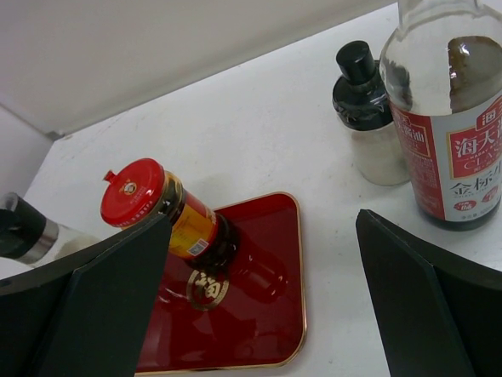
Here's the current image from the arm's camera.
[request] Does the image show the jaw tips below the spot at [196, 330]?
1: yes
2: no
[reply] 2: no
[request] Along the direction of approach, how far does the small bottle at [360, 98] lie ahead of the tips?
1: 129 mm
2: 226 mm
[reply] 1: 129 mm
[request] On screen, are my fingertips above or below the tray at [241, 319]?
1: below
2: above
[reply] 2: above
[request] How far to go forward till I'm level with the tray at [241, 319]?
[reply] 20 mm.
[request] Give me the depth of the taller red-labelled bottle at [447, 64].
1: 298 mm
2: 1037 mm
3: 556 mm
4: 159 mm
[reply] 4: 159 mm
